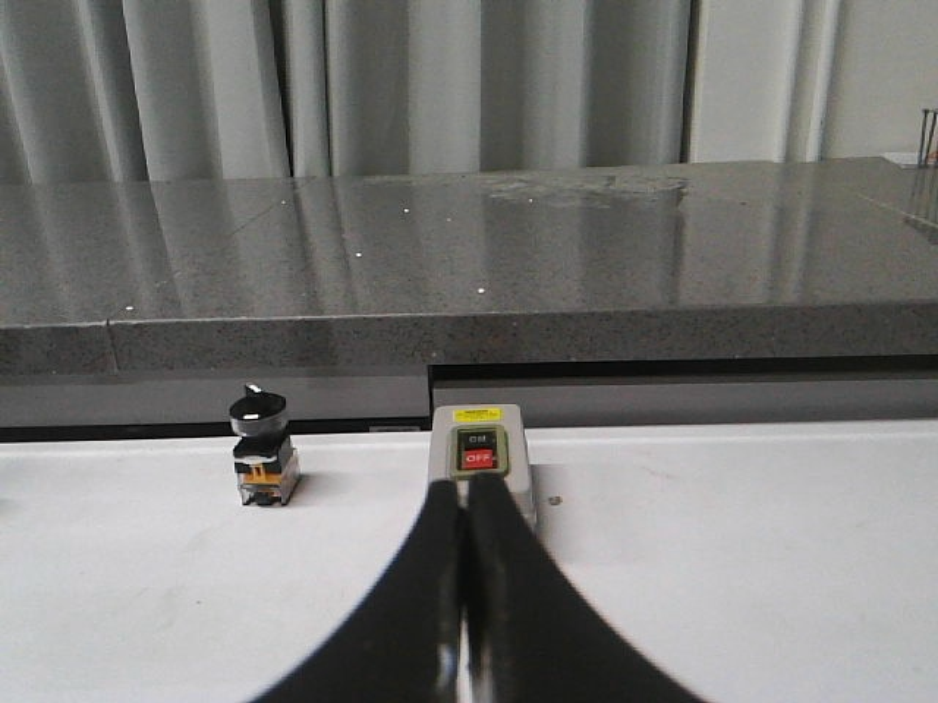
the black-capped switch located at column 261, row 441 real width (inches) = 1.3
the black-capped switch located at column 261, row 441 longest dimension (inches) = 2.9
